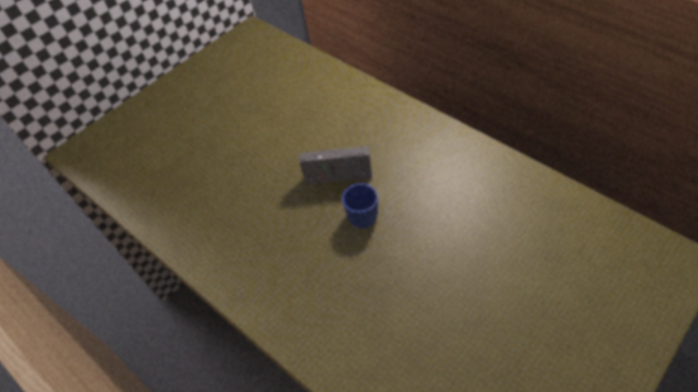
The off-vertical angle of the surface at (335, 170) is 0 deg.
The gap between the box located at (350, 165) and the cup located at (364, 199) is 0.058 m.
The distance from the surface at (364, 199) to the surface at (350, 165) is 0.072 m.
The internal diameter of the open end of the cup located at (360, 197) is 0.061 m.
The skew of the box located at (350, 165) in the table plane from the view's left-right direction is 2 deg.
